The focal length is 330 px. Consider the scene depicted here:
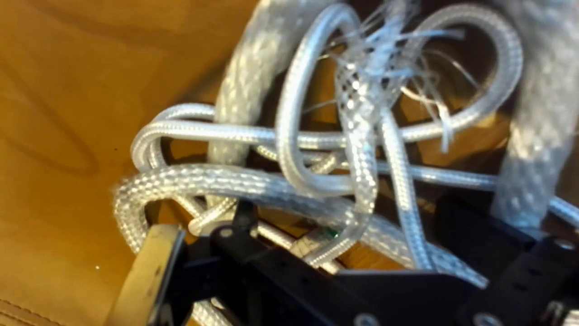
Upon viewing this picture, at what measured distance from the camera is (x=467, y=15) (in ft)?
0.352

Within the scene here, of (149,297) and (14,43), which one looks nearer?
(149,297)

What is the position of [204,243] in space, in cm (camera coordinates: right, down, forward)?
(-3.0, 2.8, 11.6)

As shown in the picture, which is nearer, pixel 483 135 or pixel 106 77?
pixel 483 135

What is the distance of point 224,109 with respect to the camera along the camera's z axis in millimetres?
131

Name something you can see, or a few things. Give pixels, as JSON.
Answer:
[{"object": "white cords", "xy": [312, 204]}]

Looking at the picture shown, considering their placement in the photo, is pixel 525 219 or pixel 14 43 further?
pixel 14 43

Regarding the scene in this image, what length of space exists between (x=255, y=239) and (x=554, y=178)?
10.3 centimetres

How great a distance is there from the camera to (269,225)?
159 millimetres

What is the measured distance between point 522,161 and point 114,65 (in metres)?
0.163

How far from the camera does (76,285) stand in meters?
0.198

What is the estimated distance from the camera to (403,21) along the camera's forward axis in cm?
11.3

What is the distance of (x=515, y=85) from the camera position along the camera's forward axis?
11.1cm

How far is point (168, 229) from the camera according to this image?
0.111 m

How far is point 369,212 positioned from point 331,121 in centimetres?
3.9

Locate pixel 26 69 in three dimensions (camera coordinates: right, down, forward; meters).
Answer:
(-0.119, -0.042, 0.150)

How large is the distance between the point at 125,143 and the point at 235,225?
0.076 meters

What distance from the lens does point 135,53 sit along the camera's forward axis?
0.140 meters
